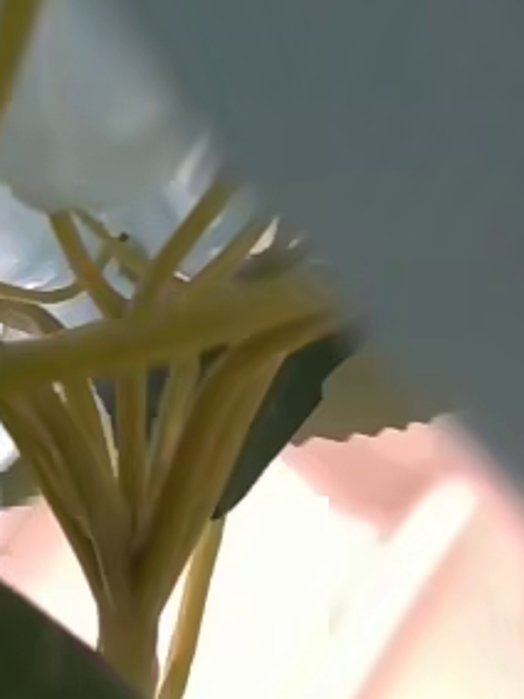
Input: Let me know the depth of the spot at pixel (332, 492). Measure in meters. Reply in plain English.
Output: The spot at pixel (332, 492) is at a depth of 0.348m.
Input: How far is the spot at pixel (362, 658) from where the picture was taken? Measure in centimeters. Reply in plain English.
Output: Along the camera's viewing axis, the spot at pixel (362, 658) is 32.6cm out.
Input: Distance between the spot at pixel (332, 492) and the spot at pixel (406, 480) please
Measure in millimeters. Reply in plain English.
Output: The spot at pixel (332, 492) and the spot at pixel (406, 480) sit about 27mm from each other.
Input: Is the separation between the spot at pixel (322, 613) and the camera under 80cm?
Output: Yep.
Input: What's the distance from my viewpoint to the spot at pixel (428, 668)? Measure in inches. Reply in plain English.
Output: In camera coordinates, the spot at pixel (428, 668) has a depth of 13.1in.
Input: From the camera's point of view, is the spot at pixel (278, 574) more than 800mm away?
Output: Nope.
